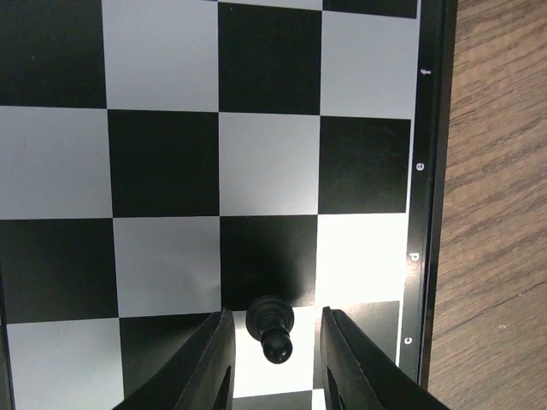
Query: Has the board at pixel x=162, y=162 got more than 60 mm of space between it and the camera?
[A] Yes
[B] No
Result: A
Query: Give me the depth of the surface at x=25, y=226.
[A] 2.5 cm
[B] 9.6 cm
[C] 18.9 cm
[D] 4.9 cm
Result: B
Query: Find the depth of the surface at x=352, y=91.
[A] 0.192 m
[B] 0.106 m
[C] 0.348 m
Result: B
